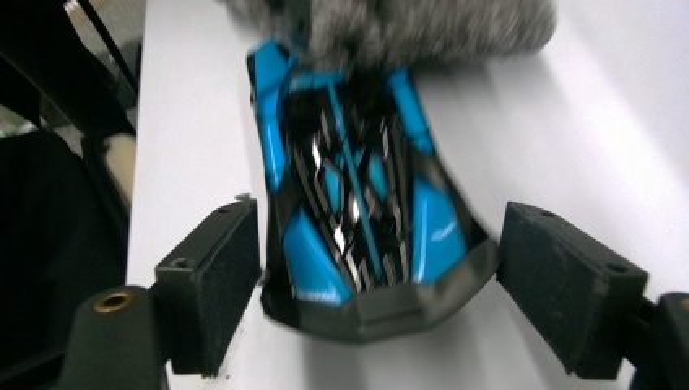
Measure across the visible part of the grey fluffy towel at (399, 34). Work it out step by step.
Physical size ≈ 10.4 cm
Opposite edges: (272, 34), (551, 34)
Size in pixels = 551 - 272 = 279 px
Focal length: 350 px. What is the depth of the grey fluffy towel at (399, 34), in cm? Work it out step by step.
Depth = focal length · physical size / size in pixels = 350 · 10.4 / 279 = 13.0 cm
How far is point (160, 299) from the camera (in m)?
0.061
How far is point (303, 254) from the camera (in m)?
0.094
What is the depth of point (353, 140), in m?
0.121
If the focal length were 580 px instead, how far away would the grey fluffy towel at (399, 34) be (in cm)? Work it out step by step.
Depth = focal length · physical size / size in pixels = 580 · 10.4 / 279 = 21.6 cm
